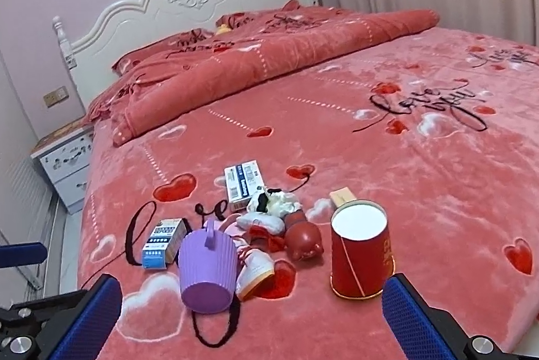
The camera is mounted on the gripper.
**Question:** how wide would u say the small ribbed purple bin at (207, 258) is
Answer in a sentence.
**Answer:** In reality, the small ribbed purple bin at (207, 258) is 6.1 centimeters wide.

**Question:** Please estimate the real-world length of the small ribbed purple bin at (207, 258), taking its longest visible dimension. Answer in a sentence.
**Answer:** The longest measurement of the small ribbed purple bin at (207, 258) is around 10.0 centimeters.

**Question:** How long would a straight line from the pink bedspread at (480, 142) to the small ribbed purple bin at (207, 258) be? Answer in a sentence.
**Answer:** The direct distance between the pink bedspread at (480, 142) and the small ribbed purple bin at (207, 258) works out to 48.6 centimeters.

